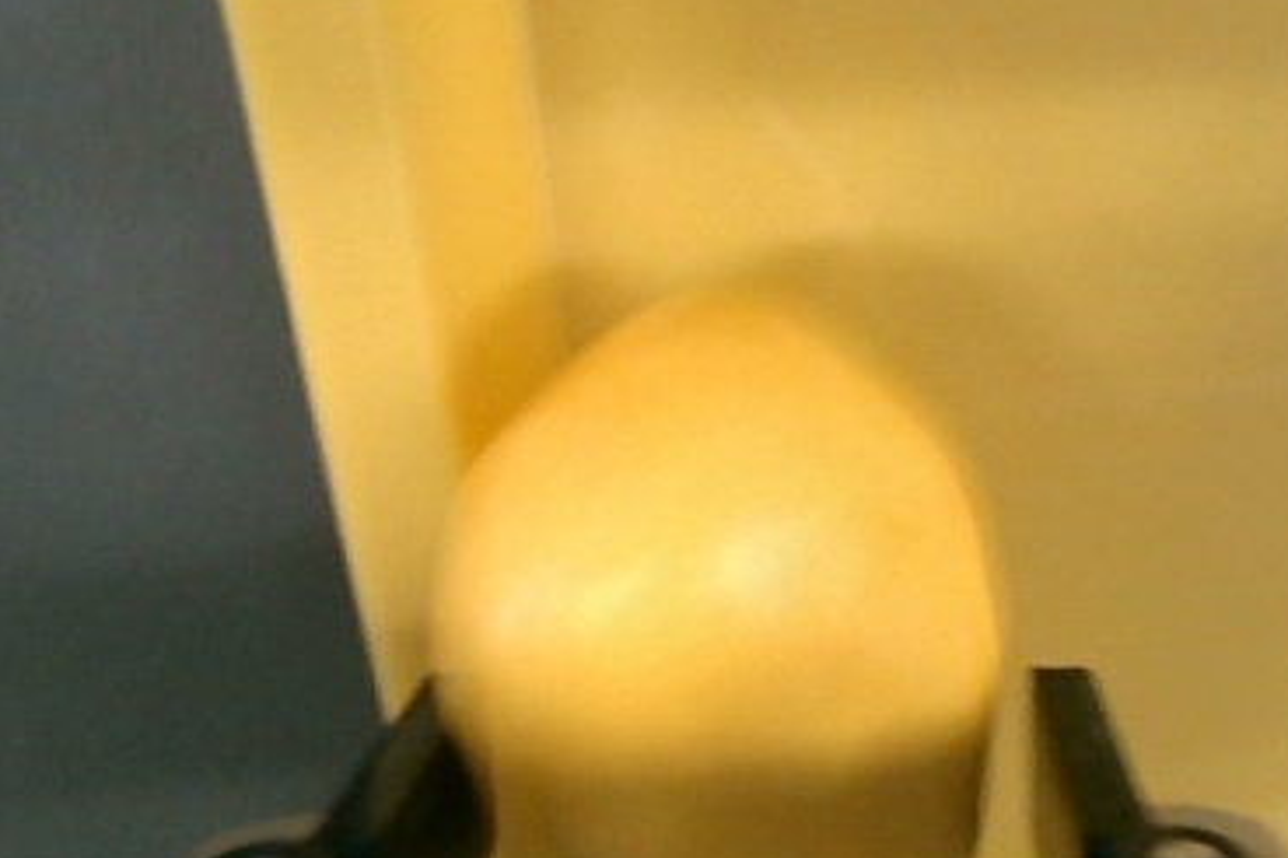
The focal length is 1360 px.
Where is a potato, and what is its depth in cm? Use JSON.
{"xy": [715, 579], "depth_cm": 13.1}
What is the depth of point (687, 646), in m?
0.131
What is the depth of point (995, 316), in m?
0.189
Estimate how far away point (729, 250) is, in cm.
17.8
